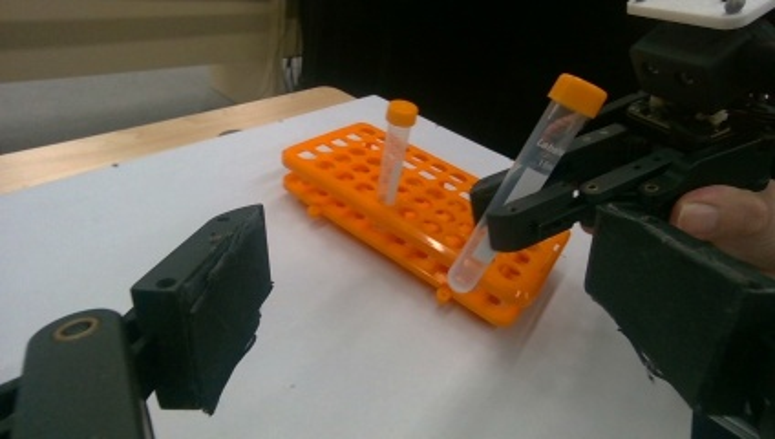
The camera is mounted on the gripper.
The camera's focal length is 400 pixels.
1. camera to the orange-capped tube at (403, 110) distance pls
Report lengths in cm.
27.1 centimetres, roughly.
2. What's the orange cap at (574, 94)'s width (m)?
0.012 metres or so.
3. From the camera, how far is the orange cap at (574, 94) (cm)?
Somewhere near 15.9 centimetres.
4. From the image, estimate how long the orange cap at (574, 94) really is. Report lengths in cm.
Approximately 2.0 centimetres.
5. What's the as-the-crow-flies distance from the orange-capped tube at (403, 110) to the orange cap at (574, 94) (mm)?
Roughly 132 millimetres in a straight line.
